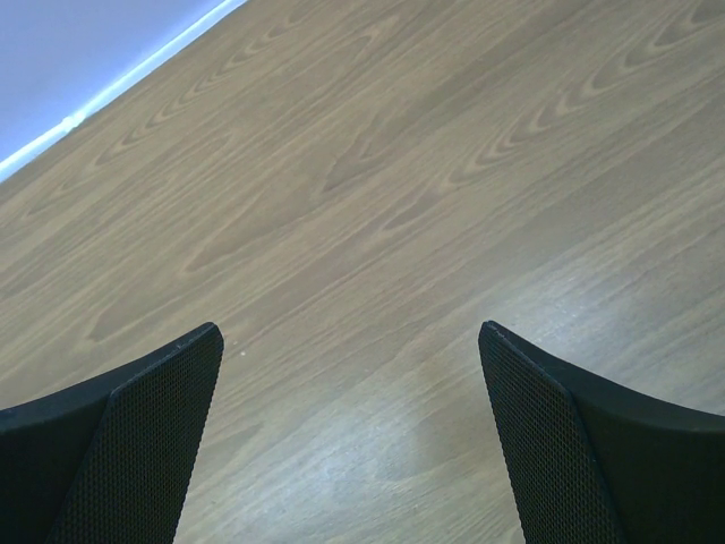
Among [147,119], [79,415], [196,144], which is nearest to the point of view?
[79,415]

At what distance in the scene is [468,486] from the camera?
261mm

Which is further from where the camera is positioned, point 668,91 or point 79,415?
point 668,91

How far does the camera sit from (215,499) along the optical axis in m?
0.31

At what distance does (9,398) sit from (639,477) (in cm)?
48.7

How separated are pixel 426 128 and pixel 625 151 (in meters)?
0.14

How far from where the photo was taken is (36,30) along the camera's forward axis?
1.346 feet

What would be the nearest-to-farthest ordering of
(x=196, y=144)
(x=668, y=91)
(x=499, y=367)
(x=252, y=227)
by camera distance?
1. (x=499, y=367)
2. (x=668, y=91)
3. (x=252, y=227)
4. (x=196, y=144)

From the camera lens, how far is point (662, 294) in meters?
0.26

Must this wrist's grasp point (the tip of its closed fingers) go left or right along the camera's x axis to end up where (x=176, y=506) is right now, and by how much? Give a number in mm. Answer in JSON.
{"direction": "left", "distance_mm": 43}

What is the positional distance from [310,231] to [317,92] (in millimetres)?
130

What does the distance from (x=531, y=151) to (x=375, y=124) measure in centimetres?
12.2

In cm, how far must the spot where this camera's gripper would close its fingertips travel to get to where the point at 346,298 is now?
17.0

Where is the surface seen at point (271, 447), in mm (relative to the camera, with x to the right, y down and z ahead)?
(-65, 119, 304)

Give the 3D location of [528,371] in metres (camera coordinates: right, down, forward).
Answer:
(0.039, 0.023, 0.105)

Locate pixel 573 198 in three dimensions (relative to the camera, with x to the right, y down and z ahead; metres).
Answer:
(0.137, -0.050, 0.291)

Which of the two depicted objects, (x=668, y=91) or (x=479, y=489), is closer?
(x=479, y=489)

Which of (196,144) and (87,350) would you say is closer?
(87,350)

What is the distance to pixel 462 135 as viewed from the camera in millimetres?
328

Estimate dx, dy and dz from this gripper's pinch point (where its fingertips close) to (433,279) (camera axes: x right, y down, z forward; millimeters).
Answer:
(52, -16, 155)

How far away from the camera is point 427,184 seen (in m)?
0.33

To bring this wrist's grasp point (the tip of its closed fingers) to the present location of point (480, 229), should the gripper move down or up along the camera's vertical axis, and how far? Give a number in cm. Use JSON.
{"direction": "up", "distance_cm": 5.0}

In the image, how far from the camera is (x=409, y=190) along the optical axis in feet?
1.08

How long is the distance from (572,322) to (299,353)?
18.2cm

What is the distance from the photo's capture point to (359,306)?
31.4 cm

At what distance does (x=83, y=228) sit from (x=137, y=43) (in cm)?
20.2

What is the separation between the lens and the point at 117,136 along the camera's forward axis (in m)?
0.45
